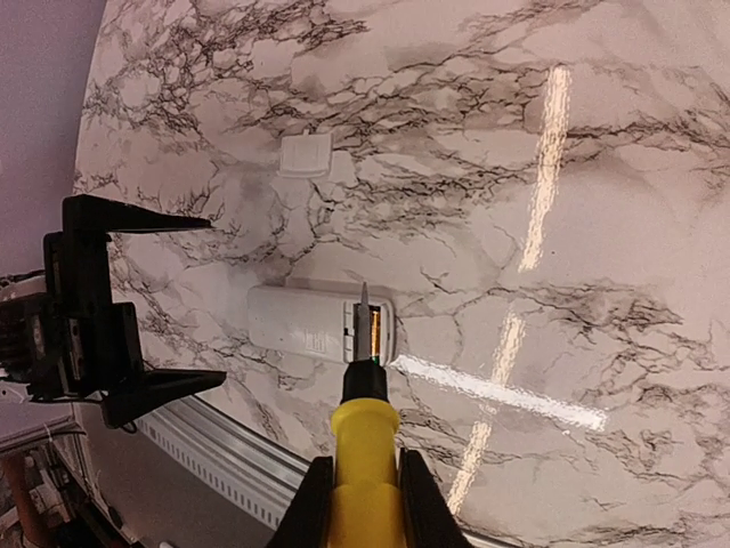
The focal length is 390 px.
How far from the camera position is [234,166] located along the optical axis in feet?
1.143

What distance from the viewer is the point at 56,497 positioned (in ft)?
2.965

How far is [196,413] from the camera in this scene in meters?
0.421

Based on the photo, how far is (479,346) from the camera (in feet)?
0.846

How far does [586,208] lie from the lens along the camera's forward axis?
0.215m

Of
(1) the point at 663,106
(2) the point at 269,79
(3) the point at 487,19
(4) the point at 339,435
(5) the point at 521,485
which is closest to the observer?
(4) the point at 339,435

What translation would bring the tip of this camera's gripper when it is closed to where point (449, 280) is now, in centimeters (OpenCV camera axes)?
(6.2, -4.5, 17.0)

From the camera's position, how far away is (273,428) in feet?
1.185

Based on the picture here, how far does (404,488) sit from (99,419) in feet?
2.440

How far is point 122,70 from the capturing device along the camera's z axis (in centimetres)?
44.9

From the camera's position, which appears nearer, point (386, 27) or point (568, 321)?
point (568, 321)

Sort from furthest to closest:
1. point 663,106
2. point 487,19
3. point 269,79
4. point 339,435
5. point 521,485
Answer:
point 269,79
point 521,485
point 487,19
point 663,106
point 339,435

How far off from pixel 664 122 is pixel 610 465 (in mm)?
233

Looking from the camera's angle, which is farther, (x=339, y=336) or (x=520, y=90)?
(x=339, y=336)

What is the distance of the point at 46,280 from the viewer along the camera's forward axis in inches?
7.18

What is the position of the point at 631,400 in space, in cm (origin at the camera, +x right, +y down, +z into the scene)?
(18.3, 8.6, 20.8)

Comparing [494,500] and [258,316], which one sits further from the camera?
[258,316]

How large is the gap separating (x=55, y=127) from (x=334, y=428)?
0.748 meters

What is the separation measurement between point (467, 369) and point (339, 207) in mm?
153

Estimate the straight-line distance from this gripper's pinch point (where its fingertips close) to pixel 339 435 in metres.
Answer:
0.012

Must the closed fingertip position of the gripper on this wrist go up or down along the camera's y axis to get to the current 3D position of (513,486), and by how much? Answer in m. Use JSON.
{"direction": "down", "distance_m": 0.113}

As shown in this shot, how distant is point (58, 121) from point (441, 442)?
76.6 centimetres

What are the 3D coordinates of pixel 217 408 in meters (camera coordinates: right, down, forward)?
(-0.154, 0.151, 0.400)

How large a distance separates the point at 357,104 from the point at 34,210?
2.040ft

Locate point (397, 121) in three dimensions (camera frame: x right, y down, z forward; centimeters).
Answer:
(3.0, -10.8, 26.9)

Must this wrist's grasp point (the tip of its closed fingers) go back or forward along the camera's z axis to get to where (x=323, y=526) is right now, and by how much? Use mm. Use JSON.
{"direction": "back", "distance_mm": 28}

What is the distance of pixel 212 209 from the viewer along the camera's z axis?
0.368m
